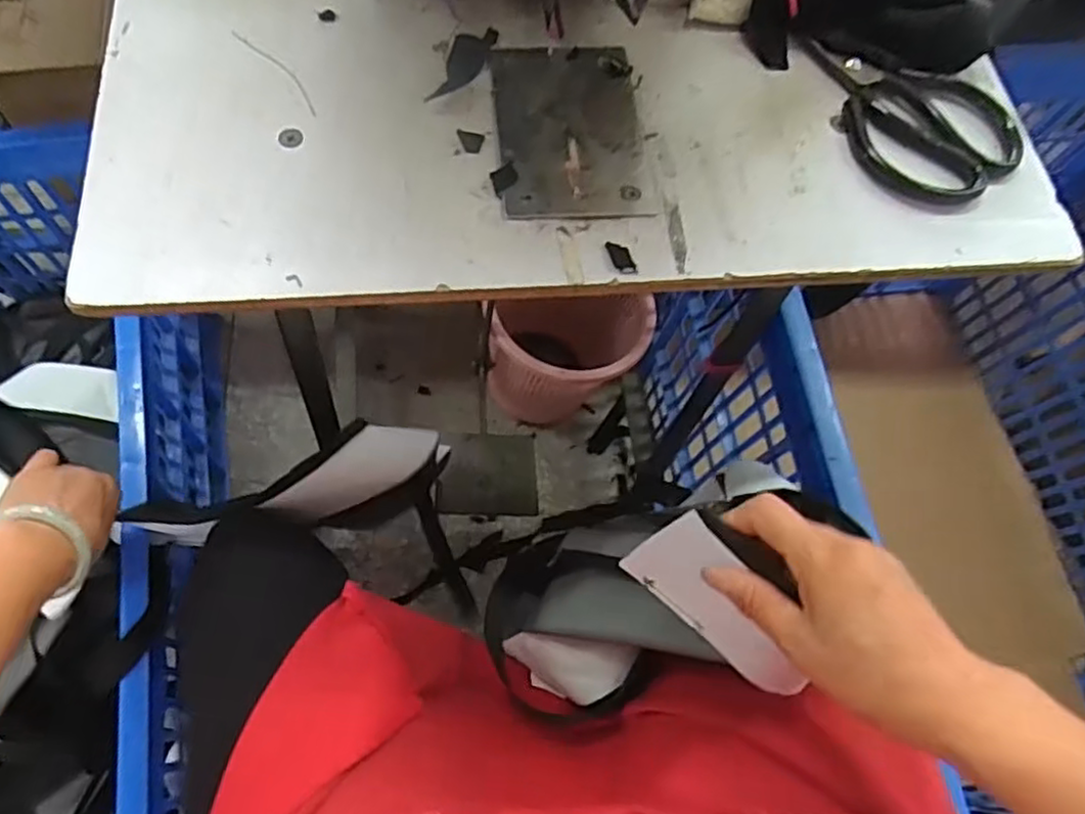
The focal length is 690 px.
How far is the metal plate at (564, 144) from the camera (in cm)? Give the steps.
Endpoints: (575, 48), (574, 219)
Physical span ≈ 11.0 cm
Span in pixels = √((575 − 574)² + (219 − 48)²) = 171 px
Depth = focal length × physical span ÷ span in pixels = 690 × 11.0 ÷ 171 = 44.4 cm
